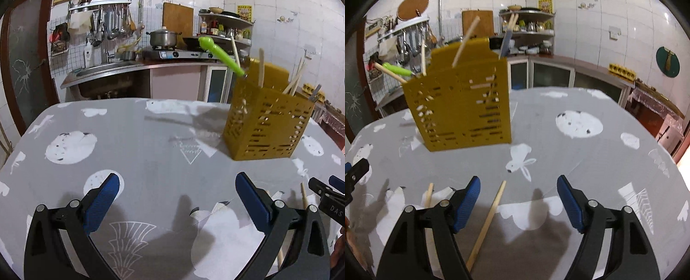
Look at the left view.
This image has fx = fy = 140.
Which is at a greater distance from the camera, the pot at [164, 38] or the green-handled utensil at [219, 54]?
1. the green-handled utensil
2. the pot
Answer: 2
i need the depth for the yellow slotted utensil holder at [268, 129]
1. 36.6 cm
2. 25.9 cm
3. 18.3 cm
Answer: 3
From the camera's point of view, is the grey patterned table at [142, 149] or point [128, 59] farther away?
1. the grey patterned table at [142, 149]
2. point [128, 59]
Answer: 2
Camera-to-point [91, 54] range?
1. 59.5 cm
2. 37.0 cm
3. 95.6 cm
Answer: 3
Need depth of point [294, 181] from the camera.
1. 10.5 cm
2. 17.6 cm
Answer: 2
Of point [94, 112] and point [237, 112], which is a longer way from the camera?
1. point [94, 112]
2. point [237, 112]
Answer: 1
